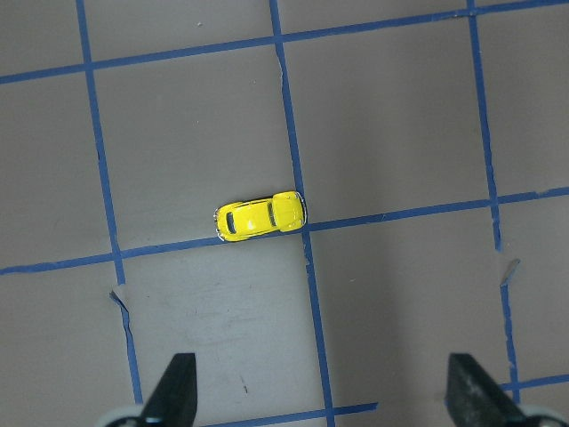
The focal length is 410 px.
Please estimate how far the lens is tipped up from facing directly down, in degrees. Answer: 2
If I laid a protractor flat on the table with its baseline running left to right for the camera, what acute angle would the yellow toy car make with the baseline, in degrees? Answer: 11
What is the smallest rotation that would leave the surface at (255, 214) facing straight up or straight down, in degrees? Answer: 7
